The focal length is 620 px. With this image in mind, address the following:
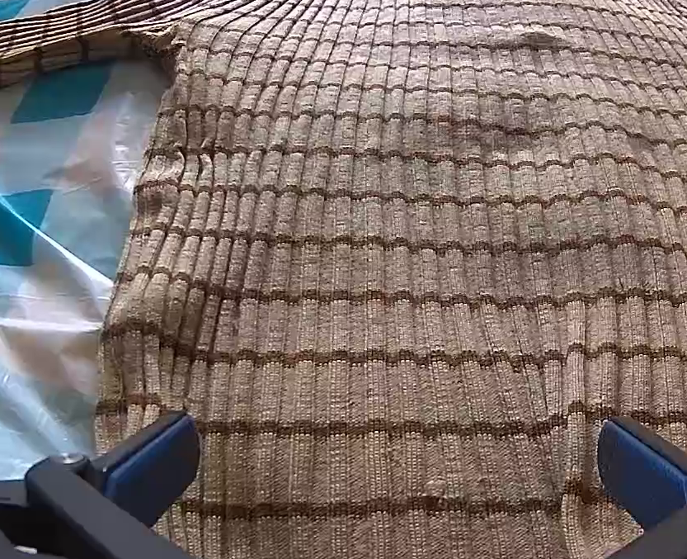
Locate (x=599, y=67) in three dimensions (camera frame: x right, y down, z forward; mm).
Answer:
(147, -124, 320)

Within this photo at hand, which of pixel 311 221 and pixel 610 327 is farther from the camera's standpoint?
pixel 311 221

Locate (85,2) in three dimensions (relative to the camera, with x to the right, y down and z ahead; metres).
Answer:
(-0.182, -0.189, 0.369)

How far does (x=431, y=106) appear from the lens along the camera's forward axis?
296 mm

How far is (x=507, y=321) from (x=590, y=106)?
14.1 cm

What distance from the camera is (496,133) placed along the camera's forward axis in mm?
285

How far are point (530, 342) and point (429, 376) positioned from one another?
40 millimetres

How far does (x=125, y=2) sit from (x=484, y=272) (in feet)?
0.981

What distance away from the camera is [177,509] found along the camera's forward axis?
0.571ft

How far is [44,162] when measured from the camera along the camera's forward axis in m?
0.282

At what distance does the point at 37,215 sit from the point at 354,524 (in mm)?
197

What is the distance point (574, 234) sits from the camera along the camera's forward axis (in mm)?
236

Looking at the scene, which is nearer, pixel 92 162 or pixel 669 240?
pixel 669 240

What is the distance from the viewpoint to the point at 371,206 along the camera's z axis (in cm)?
25.6

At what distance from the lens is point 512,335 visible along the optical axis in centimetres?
21.5

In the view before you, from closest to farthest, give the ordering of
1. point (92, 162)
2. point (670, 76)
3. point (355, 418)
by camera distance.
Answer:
point (355, 418), point (92, 162), point (670, 76)

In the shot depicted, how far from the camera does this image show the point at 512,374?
202 millimetres

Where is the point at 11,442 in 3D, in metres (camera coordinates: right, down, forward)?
(-0.112, 0.054, 0.180)

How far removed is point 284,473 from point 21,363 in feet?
0.345

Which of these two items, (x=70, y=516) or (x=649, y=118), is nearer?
(x=70, y=516)

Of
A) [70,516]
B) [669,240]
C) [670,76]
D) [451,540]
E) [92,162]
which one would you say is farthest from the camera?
[670,76]

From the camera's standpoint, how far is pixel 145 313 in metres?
0.211
